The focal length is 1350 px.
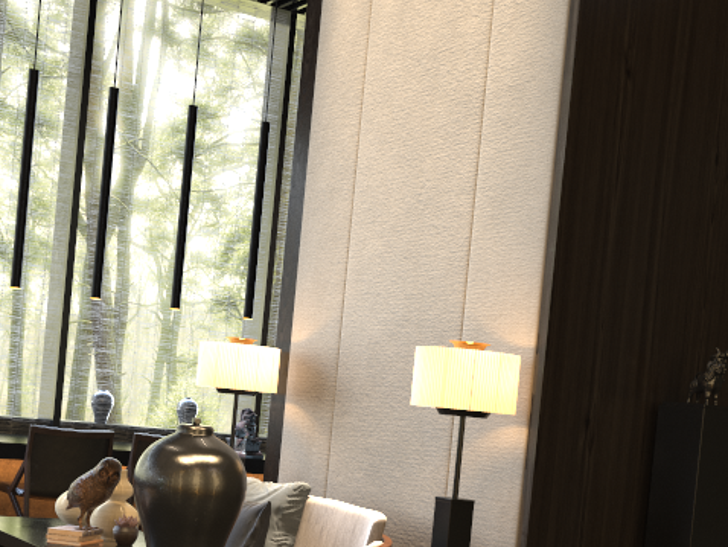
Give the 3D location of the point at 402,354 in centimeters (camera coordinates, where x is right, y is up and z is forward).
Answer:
(16, -34, 565)

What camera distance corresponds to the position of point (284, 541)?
18.3 feet

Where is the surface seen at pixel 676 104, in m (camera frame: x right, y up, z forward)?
(1.18, 0.63, 5.14)

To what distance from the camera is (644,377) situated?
5027mm

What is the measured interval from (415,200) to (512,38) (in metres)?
0.82

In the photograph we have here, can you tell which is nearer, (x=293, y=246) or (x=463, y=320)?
(x=463, y=320)

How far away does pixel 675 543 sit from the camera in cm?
480

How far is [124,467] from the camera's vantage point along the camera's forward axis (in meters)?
8.29

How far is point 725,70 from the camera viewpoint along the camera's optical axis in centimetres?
527

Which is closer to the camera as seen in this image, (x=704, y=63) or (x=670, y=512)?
(x=670, y=512)

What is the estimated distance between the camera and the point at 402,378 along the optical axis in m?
5.62

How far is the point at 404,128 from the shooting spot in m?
5.88

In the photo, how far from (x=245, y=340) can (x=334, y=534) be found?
1.28 metres

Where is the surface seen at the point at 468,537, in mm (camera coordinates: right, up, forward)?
(366, -927, 4688)

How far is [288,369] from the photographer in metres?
6.52

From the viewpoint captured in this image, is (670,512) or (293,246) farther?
(293,246)

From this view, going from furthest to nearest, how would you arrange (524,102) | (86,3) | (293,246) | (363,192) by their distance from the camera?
(86,3) → (293,246) → (363,192) → (524,102)

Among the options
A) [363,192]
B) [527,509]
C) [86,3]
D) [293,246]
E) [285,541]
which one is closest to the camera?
[527,509]

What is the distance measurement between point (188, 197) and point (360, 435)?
3.16 meters

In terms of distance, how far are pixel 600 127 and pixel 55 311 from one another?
18.1ft

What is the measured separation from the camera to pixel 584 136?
4904mm

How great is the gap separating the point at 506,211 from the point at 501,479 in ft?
3.34

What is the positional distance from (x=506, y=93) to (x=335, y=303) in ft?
4.64
